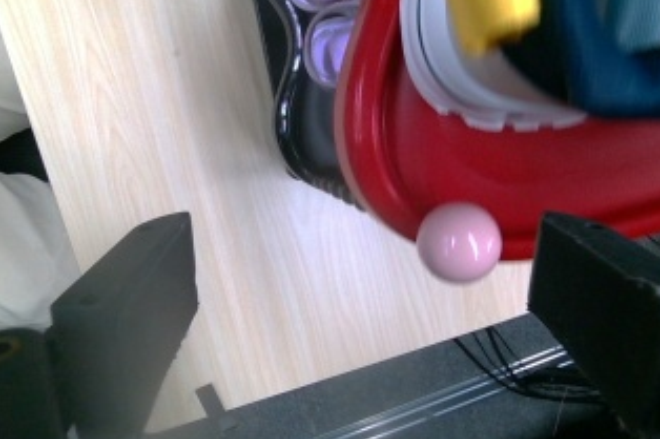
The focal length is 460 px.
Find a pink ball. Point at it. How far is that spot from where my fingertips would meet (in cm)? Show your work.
Where the fingertips would meet: pixel (359, 236), depth ~ 11.2 cm
Pink ball: pixel (459, 242), depth ~ 16.6 cm
Ahead = object depth - fingertip depth = 16.6 - 11.2 = 5.4 cm
Right of the fingertips ~ 4.1 cm
Down from the fingertips ~ 0.6 cm
Total distance = sqrt(ahead**2 + right**2 + down**2) = sqrt(5.4**2 + 4.1**2 + 0.6**2) = 6.8 cm
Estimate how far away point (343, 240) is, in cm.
52.1
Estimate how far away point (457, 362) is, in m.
1.296
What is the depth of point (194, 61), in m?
0.458
